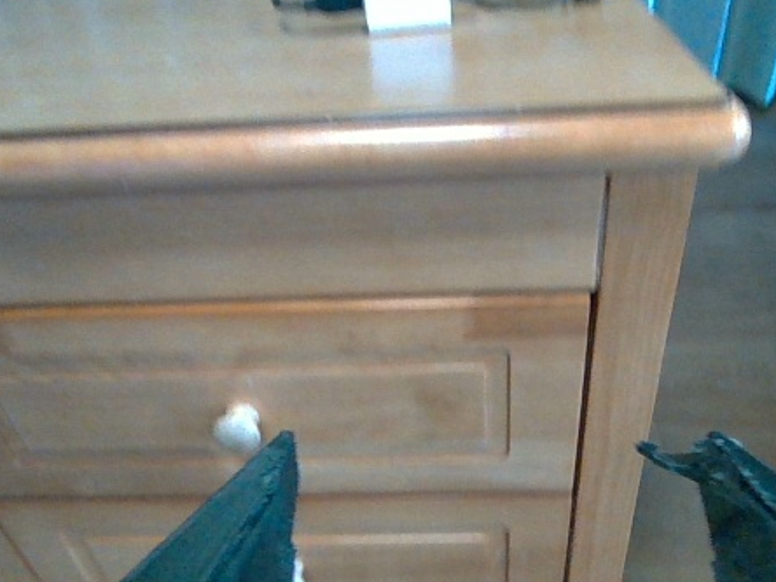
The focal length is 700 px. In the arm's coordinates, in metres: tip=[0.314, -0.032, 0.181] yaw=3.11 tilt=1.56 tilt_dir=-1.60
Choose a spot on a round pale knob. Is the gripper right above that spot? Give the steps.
Round pale knob: pixel (240, 425)
Spot straight below the gripper: (488, 562)
Error right in the image ≈ -0.121 m
Error up in the image ≈ 0.206 m
Image right, in the arm's axes = (cos(yaw), sin(yaw)) = (cos(3.11), sin(3.11)) = (-1.000, 0.032)
Image up, in the arm's axes = (-sin(yaw), cos(yaw)) = (-0.032, -1.000)
Move = error right × image right + error up × image up = -0.121 × (-1.000, 0.032) + 0.206 × (-0.032, -1.000) = (0.114, -0.210) m
New position = tip + move = (0.314, -0.032) + (0.114, -0.210) = (0.428, -0.242) m
Distance to move = √(0.114² + (-0.210)²) = 0.239 m
Lined up (within 0.02 m)? 0.239 ≥ 0.02, so no
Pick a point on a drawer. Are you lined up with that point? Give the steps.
Drawer: pixel (402, 394)
Spot straight below the gripper: (488, 562)
Error right in the image ≈ -0.034 m
Error up in the image ≈ 0.215 m
Image right, in the arm's axes = (cos(yaw), sin(yaw)) = (cos(3.11), sin(3.11)) = (-1.000, 0.032)
Image up, in the arm's axes = (-sin(yaw), cos(yaw)) = (-0.032, -1.000)
Move = error right × image right + error up × image up = -0.034 × (-1.000, 0.032) + 0.215 × (-0.032, -1.000) = (0.027, -0.216) m
New position = tip + move = (0.314, -0.032) + (0.027, -0.216) = (0.341, -0.248) m
Distance to move = √(0.027² + (-0.216)²) = 0.218 m
Lined up (within 0.02 m)? 0.218 ≥ 0.02, so no
